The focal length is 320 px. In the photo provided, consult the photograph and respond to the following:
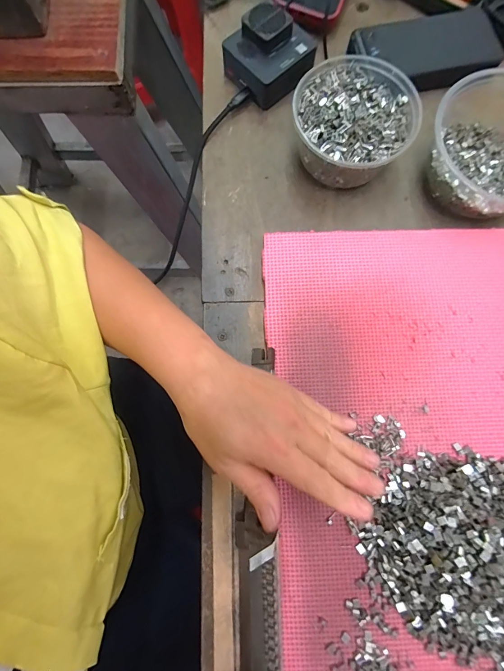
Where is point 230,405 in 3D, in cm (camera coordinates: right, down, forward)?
(-1.4, 4.8, 21.4)

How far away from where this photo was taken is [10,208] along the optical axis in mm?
244

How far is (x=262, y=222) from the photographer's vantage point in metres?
0.33

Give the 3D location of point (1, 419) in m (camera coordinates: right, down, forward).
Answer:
(-0.142, 0.047, 0.180)

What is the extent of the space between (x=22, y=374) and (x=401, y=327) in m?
0.29

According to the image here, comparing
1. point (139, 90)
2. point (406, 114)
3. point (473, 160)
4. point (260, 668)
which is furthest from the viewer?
point (139, 90)

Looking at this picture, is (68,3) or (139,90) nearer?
(68,3)

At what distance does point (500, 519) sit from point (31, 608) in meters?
0.32

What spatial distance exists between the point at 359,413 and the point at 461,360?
0.352 ft

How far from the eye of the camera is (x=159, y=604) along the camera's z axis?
0.46 metres

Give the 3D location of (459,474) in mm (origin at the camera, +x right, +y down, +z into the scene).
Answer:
(170, 114, 261)

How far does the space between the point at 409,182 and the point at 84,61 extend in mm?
432

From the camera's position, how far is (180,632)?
43.9 cm

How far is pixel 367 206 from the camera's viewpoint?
33.7 cm

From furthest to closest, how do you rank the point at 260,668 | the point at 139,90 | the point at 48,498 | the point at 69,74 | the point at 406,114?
the point at 139,90 → the point at 69,74 → the point at 406,114 → the point at 260,668 → the point at 48,498

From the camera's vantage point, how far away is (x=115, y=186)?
3.593ft

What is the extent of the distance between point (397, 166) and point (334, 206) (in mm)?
81

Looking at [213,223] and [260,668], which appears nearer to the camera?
[260,668]

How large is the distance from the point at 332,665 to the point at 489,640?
12.0 cm

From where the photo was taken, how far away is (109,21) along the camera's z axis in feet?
1.37

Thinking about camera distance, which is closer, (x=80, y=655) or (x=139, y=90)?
(x=80, y=655)

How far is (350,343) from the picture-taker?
291mm

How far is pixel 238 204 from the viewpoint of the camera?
33.4 centimetres
